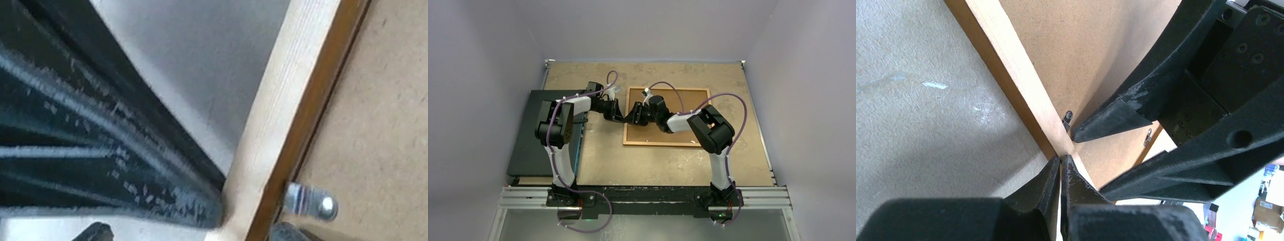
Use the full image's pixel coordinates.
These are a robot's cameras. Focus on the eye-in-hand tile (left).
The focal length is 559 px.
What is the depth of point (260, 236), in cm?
15.7
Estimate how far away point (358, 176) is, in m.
0.134
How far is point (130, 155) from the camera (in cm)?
14.6
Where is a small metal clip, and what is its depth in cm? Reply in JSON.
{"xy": [309, 201], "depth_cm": 14.6}
